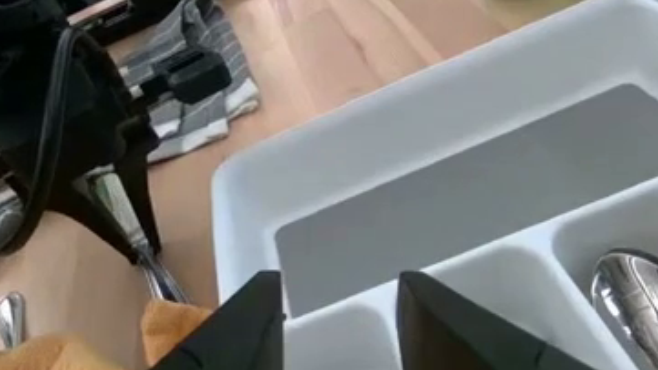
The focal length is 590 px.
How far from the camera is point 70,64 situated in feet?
0.830

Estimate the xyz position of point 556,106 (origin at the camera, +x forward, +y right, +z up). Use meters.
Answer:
(0.333, 0.123, 0.042)

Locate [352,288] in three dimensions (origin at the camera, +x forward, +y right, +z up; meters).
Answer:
(0.285, 0.011, -0.050)

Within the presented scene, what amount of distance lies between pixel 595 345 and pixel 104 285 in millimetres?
278

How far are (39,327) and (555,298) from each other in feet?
0.966

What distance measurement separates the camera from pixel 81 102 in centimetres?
24.8

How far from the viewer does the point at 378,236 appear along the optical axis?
0.307m

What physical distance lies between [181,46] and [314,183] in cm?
28.8

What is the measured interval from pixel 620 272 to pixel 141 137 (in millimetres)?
235

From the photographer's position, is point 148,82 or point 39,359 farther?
point 148,82

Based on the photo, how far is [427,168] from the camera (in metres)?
0.333

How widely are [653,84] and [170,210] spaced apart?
0.292 metres

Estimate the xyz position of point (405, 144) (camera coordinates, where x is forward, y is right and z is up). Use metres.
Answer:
(0.331, 0.041, 0.022)

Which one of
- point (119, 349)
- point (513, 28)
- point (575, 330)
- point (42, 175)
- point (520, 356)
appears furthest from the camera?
point (513, 28)

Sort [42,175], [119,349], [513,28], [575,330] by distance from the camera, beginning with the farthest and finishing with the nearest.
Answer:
[513,28] > [119,349] > [42,175] > [575,330]

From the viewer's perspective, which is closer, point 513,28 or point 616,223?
point 616,223

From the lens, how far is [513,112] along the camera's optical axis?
332mm

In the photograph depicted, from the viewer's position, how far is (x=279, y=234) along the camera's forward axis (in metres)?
0.332

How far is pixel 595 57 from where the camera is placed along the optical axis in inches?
12.82

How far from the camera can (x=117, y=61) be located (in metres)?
0.630

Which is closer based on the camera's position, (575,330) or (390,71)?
(575,330)

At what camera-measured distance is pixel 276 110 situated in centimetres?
44.4

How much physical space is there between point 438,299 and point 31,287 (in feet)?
1.194
